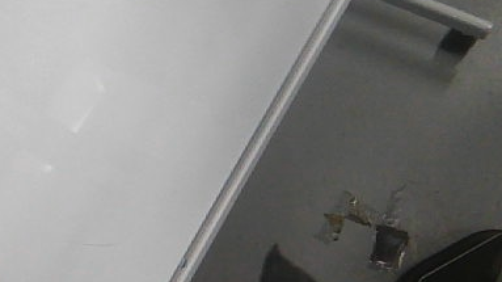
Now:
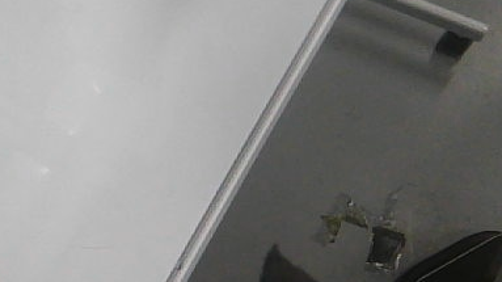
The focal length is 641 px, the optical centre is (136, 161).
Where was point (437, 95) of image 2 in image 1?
[440, 92]
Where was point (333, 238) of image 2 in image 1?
[336, 236]
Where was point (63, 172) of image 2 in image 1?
[67, 170]
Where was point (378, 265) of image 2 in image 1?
[380, 263]
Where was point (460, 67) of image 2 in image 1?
[464, 65]
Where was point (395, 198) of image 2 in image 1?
[398, 196]
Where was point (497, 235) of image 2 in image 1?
[500, 233]
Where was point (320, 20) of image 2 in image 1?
[324, 17]
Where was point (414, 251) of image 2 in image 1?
[417, 249]
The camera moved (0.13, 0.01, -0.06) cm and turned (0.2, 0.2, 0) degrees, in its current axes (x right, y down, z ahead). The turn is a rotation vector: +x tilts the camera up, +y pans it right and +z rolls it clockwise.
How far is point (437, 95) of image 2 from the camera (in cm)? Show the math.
Same point in image 1: (440, 92)
Lens distortion: small
With the camera's turn undone = (440, 92) rotated by (-0.2, -0.2, 0) degrees = (437, 94)
Parallax in y = 94 - 95 = -1 px, too small to triangulate
Estimated depth ~ 116.6 cm
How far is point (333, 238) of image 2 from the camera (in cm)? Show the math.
Same point in image 1: (336, 236)
Lens distortion: small
With the camera's turn undone = (336, 236) rotated by (-0.2, -0.2, 0) degrees = (334, 238)
Parallax in x = 334 - 333 = 1 px, too small to triangulate
Estimated depth ~ 111.7 cm
